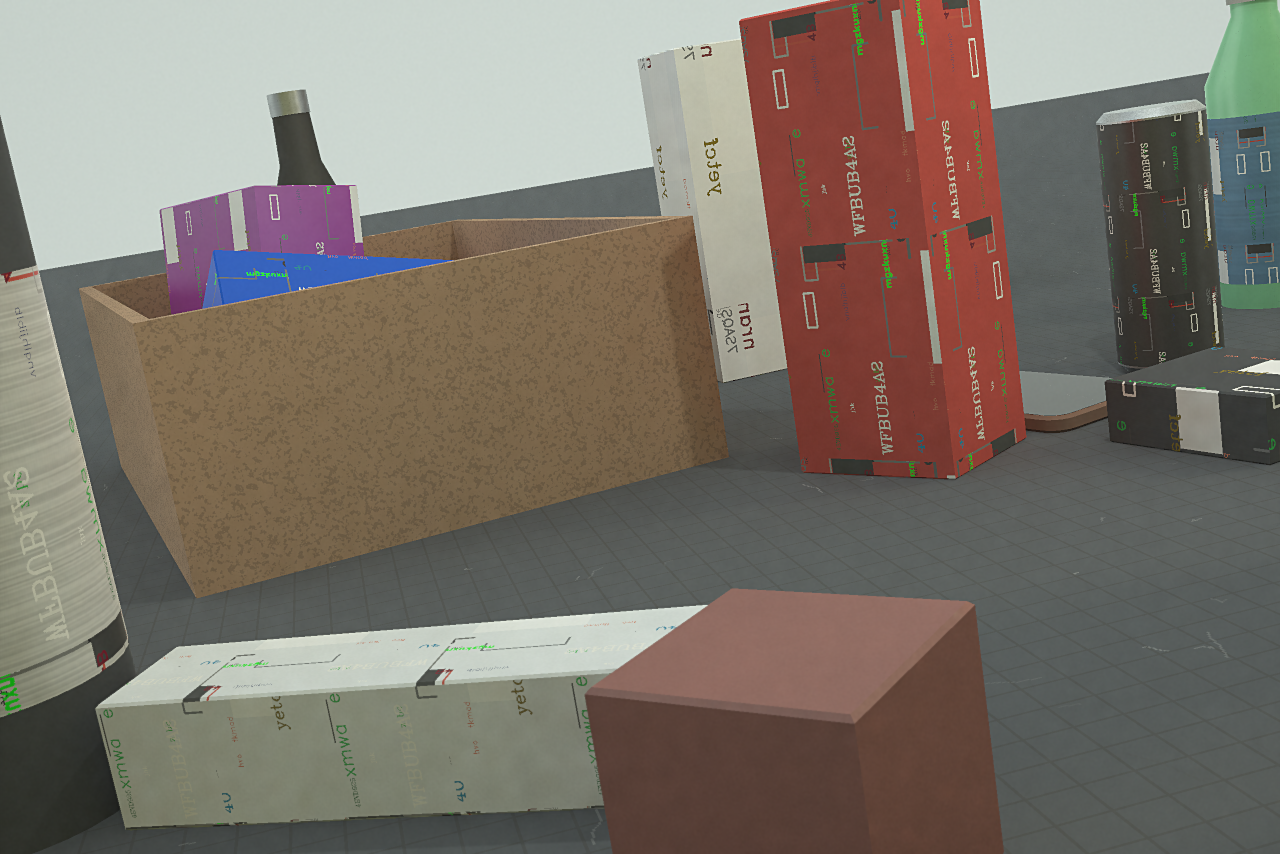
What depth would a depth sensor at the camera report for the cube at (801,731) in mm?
265 mm from the camera.
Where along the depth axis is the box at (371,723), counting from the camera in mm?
Maybe 379 mm.
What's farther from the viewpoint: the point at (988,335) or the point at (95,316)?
The point at (95,316), by depth.
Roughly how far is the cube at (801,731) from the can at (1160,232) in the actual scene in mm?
They're about 537 mm apart.
